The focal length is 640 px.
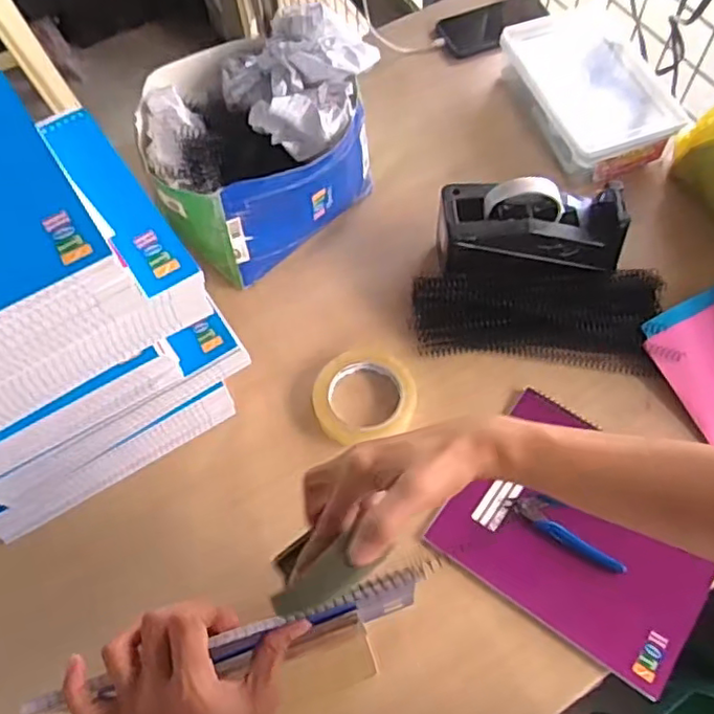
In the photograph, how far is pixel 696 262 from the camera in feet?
2.530

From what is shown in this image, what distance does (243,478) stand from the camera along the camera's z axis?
0.686 meters

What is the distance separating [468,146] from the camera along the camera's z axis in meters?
0.880

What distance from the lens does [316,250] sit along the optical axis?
0.784m

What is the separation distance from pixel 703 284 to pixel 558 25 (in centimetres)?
39.0

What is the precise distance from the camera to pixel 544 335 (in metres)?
0.717

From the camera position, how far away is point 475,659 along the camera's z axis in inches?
21.94

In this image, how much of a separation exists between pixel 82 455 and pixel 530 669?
1.494 ft

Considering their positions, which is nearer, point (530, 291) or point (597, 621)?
point (597, 621)

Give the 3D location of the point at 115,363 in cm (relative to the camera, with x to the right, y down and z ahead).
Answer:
(-18.9, 0.9, 52.2)

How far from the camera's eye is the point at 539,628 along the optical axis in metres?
0.566

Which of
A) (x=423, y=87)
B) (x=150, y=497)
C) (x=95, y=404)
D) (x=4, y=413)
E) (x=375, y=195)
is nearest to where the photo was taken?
(x=4, y=413)

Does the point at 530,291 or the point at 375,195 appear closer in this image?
the point at 530,291

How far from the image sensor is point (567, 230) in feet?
2.295

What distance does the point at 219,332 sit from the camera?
23.67 inches

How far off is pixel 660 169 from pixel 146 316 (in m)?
0.671

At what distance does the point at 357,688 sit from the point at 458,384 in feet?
1.047

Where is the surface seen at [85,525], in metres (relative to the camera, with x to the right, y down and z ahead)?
(-0.293, 0.186, 0.704)

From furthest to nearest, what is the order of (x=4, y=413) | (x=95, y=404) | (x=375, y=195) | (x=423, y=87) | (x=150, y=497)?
1. (x=423, y=87)
2. (x=375, y=195)
3. (x=150, y=497)
4. (x=95, y=404)
5. (x=4, y=413)

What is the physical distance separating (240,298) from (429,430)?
1.450 feet

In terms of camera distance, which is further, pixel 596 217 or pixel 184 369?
pixel 596 217

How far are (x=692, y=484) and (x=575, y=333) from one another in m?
0.378

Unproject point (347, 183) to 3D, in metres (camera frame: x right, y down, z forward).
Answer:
(-0.009, -0.191, 0.747)
